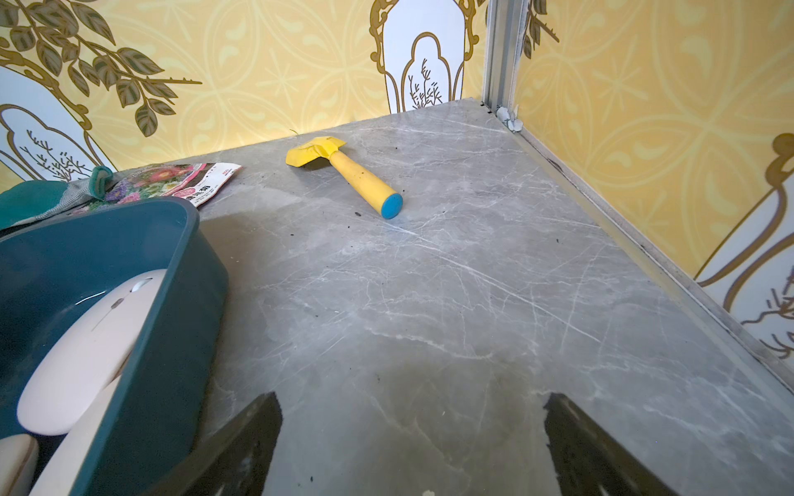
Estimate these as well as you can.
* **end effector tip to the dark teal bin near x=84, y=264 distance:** 11 in.
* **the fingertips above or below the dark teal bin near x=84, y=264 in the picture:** Below.
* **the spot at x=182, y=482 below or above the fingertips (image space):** Below.
